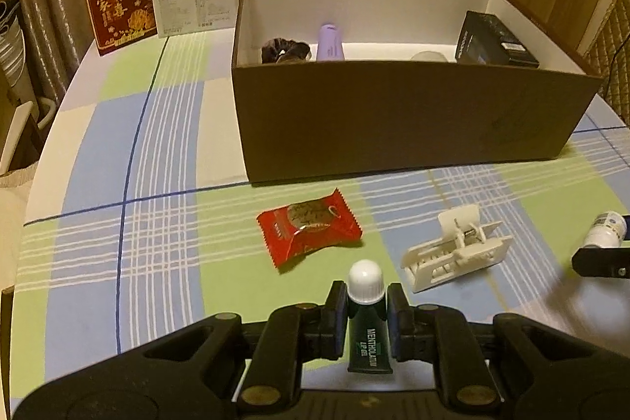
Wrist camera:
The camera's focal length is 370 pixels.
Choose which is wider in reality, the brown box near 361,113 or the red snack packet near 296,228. The brown box
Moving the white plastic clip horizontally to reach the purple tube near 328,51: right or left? Left
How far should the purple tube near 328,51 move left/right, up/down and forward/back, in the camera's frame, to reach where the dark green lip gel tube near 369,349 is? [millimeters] 50 mm to the right; 235 mm down; 293 mm back
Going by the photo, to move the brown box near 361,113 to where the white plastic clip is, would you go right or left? Right
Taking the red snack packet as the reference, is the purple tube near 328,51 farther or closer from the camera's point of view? Farther
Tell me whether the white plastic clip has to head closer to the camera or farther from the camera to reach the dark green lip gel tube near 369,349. Closer
